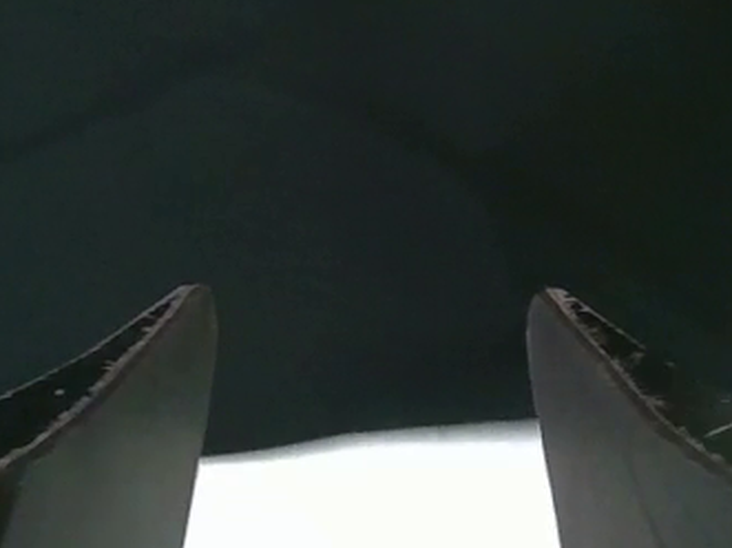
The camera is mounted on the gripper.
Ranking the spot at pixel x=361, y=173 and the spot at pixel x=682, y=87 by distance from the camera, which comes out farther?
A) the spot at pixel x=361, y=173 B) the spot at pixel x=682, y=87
A)
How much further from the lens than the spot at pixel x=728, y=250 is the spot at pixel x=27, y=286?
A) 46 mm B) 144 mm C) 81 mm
B)
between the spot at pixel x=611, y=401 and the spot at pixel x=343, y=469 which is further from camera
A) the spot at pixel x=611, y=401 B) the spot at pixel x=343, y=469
B)
